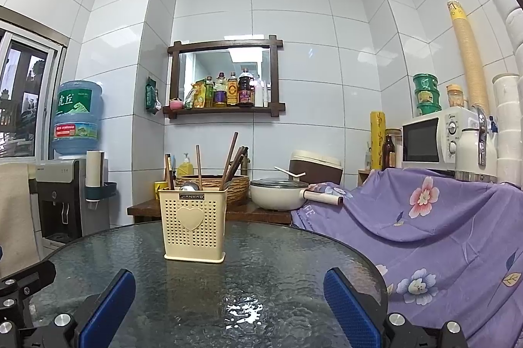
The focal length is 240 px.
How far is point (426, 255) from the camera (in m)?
0.51
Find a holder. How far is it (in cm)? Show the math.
Location: (195, 224)
Edge pixels: (162, 226), (224, 226)
Apparent span = 224 − 162 = 62 px
True span ≈ 13.4 cm
Distance from the camera = focal length × true span ÷ apparent span = 240 × 13.4 ÷ 62 = 51.9 cm
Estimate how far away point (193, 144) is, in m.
1.49
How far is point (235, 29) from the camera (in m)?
1.32
